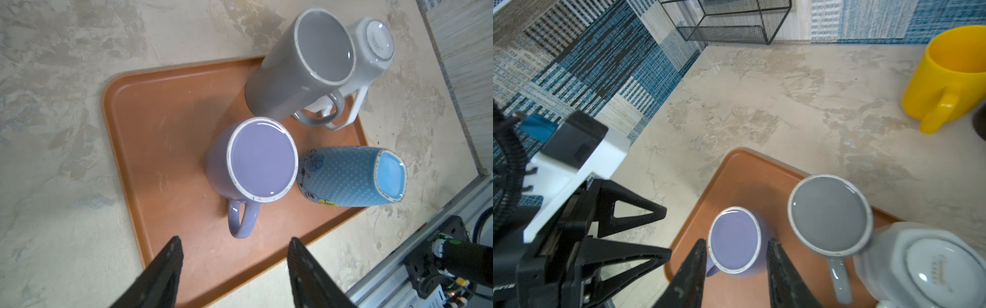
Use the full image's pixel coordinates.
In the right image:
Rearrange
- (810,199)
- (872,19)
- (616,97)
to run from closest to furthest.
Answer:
(810,199) < (872,19) < (616,97)

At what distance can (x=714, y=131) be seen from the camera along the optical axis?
45.0 cm

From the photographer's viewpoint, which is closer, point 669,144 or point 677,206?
point 677,206

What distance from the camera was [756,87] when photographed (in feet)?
1.527

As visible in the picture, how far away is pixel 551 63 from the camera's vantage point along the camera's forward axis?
0.433 m

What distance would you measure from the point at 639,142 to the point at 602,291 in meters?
0.467

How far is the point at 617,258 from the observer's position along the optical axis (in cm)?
14.4

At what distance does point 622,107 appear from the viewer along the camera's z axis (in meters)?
0.582

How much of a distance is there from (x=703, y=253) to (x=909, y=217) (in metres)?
0.297

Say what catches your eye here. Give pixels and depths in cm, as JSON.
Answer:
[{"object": "purple mug", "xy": [734, 240], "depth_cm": 22.3}, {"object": "grey mug", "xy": [828, 213], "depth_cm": 17.4}, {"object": "orange tray", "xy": [741, 173], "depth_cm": 36.0}, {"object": "white mug", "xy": [925, 266], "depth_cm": 13.4}]

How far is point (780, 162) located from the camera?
34.3 cm

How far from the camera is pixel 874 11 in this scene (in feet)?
1.209

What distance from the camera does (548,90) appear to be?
442 millimetres

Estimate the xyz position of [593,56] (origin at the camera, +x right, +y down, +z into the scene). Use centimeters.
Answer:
(-40.3, -25.2, 48.7)

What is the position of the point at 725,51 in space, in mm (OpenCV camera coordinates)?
(-39, -330, 608)

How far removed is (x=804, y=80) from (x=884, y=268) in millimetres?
368

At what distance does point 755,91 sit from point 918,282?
0.417 metres

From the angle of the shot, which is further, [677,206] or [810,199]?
[677,206]
